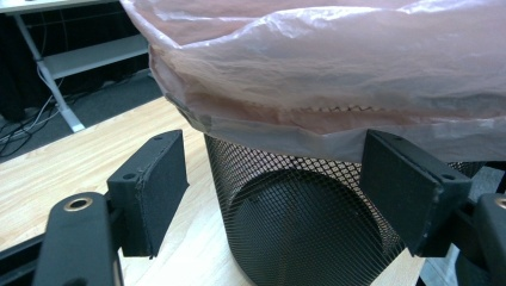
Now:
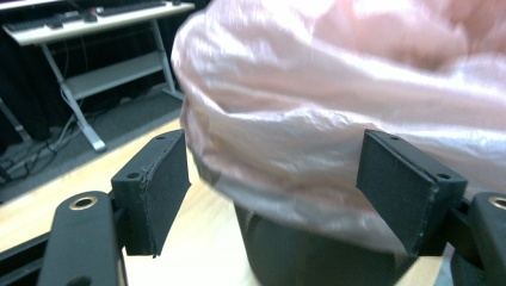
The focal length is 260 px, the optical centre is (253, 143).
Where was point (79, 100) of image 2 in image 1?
[57, 80]
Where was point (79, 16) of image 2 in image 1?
out of view
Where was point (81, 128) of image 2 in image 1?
[60, 109]
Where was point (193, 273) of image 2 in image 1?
[168, 255]
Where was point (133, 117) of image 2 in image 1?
[116, 101]
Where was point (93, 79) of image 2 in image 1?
[74, 58]
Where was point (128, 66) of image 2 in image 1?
[112, 47]
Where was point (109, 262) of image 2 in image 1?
on the gripper
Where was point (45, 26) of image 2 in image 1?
out of view
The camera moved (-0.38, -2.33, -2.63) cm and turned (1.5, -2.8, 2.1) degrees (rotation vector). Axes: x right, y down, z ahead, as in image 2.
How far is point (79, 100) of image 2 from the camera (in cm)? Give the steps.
Same point in image 1: (57, 80)
Lens distortion: small
Corrected for the turn = (57, 80) rotated by (-1.5, 2.8, -2.1) degrees = (75, 96)
Shift in x = 75 − 79 = -4 px, too small to triangulate
Depth ≈ 184.5 cm
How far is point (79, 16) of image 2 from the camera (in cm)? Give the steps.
Same point in image 1: out of view, so can't triangulate
Depth ≈ 151.9 cm
